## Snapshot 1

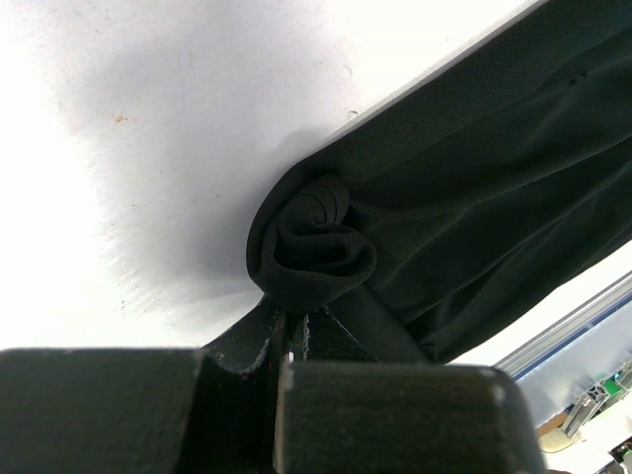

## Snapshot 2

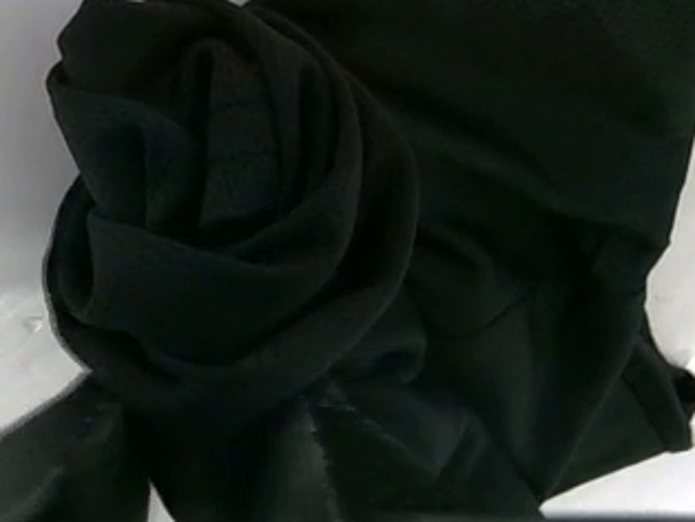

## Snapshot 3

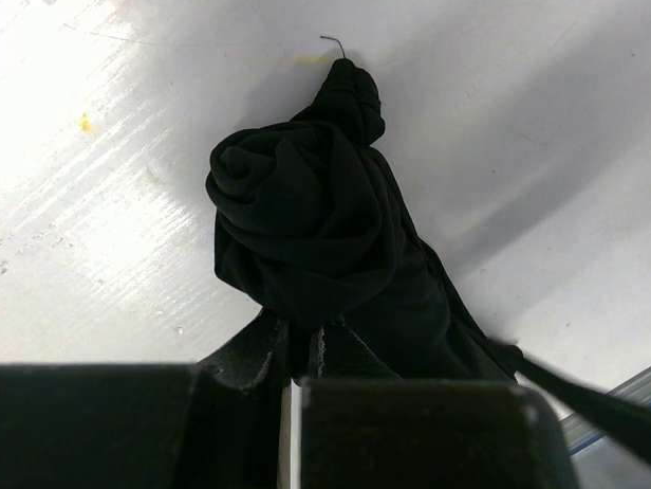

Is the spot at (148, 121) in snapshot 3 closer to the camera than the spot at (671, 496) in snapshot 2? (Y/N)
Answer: Y.
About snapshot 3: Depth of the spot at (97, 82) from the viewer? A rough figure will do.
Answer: 116 mm.
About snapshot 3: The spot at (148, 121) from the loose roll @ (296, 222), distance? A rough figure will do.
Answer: 58 mm.
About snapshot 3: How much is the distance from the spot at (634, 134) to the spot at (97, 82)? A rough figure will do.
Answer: 216 mm.
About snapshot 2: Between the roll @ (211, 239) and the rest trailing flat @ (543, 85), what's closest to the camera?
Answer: The roll.
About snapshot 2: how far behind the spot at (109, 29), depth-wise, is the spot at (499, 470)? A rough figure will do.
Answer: 98 mm.
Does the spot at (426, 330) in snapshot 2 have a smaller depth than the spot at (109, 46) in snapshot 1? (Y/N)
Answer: N.
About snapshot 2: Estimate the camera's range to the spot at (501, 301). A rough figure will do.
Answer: 188 mm.
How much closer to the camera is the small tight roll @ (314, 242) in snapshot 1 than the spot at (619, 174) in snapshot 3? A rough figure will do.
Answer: 72 mm.
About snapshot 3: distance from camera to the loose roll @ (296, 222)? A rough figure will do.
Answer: 113 mm.
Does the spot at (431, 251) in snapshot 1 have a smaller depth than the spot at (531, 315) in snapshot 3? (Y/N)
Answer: Y.
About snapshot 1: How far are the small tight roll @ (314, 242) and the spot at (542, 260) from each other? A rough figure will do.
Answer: 177 mm.
